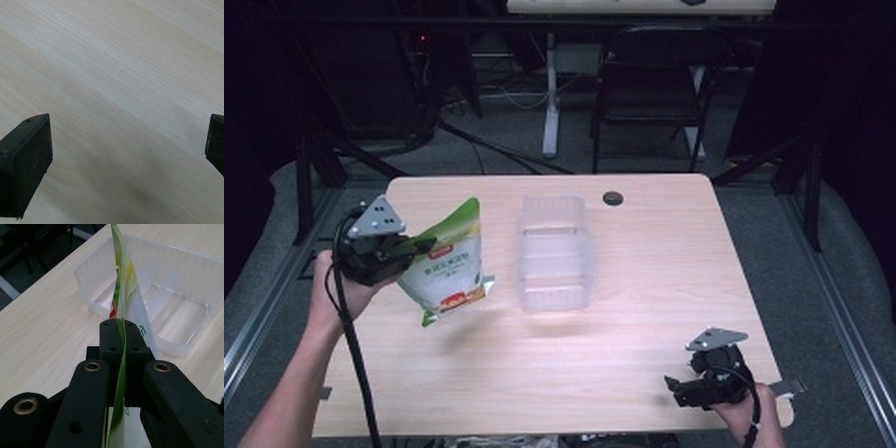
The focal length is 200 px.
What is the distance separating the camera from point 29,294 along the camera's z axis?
48.6 centimetres

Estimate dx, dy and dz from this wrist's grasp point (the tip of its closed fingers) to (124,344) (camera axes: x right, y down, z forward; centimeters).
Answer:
(0.1, -0.4, -2.3)

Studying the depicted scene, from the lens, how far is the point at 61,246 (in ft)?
5.50

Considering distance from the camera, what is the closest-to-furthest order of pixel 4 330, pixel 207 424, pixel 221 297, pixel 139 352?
pixel 207 424
pixel 139 352
pixel 221 297
pixel 4 330

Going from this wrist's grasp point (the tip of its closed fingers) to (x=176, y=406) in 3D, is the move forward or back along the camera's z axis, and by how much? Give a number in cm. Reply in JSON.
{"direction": "back", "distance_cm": 5.7}

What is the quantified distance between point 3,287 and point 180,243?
1427mm

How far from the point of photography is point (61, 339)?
0.40 meters

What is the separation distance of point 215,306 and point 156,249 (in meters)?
0.16

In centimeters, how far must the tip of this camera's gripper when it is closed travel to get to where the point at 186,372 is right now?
24.3

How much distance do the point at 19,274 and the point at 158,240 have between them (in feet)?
4.67

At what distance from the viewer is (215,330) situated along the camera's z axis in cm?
35.3

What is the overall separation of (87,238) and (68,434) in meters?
1.79

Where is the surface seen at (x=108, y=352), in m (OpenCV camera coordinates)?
(-0.002, 0.007, 0.087)

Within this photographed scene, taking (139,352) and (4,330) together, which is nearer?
(139,352)

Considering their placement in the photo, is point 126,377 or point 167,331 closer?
point 126,377

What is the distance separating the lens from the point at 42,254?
65.66 inches

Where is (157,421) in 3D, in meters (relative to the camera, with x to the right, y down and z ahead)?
(0.016, 0.030, 0.073)

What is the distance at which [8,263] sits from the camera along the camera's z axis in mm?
1698

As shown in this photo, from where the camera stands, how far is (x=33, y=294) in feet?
1.58

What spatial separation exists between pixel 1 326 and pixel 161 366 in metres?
0.46

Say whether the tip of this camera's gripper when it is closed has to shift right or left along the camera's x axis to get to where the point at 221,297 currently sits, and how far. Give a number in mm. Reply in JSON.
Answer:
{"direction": "right", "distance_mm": 145}

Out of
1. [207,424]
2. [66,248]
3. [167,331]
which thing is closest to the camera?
[207,424]

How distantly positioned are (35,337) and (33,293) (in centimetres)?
13.2

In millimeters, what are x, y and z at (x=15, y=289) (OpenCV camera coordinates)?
(-718, -343, 1468)

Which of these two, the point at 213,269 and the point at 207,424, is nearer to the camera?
the point at 207,424

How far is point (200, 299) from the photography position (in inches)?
15.08

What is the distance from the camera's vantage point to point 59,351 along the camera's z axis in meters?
0.39
